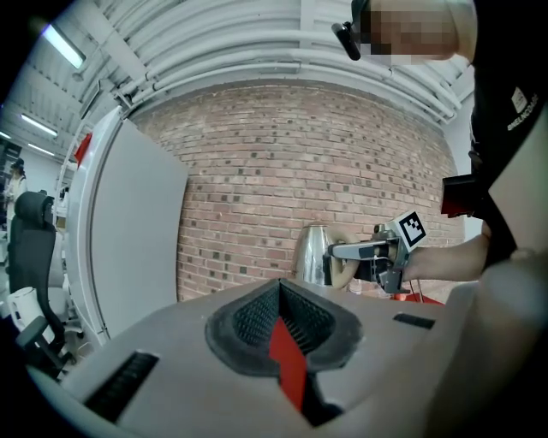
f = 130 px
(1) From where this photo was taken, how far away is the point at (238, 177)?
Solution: Around 75 cm.
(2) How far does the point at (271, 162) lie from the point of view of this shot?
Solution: Its depth is about 75 cm.
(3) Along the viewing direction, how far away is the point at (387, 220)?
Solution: Around 68 cm.
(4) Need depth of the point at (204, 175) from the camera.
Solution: 77 cm from the camera.
